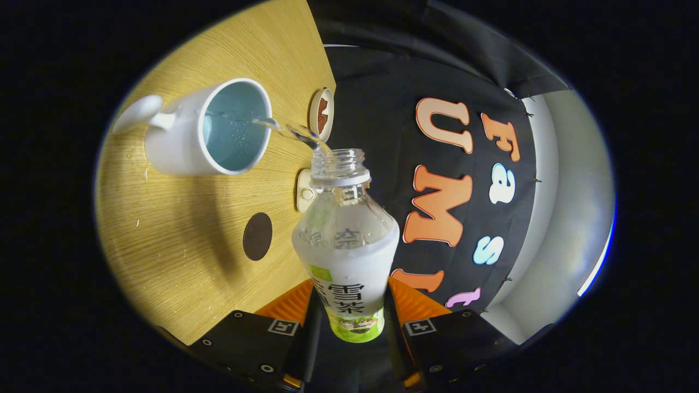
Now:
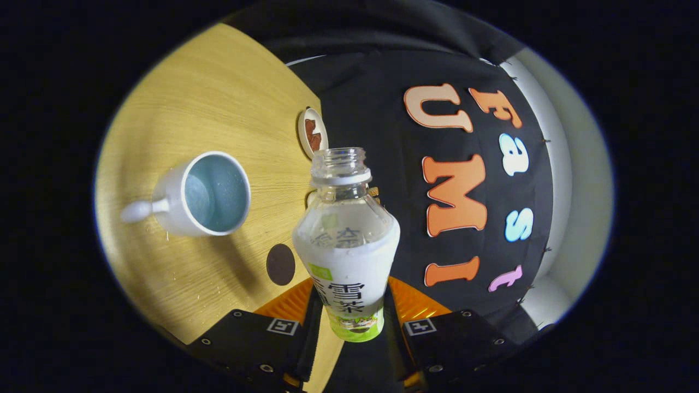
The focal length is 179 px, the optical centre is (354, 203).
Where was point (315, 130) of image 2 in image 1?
[325, 111]
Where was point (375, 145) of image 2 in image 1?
[375, 141]
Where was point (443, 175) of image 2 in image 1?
[432, 187]
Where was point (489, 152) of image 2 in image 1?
[480, 176]
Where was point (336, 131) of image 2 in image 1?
[342, 119]
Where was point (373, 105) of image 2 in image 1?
[387, 105]
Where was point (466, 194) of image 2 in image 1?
[448, 210]
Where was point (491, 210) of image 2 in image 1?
[467, 231]
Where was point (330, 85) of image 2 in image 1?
[351, 74]
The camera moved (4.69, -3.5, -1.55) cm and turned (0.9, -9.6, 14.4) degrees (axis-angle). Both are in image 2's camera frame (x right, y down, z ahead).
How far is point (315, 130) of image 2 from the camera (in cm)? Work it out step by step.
In image 1: (325, 111)
Lens distortion: too large to triangulate
Estimated depth ≈ 62.2 cm
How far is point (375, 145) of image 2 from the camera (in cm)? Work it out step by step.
In image 1: (375, 141)
Lens distortion: too large to triangulate
Estimated depth ≈ 72.5 cm
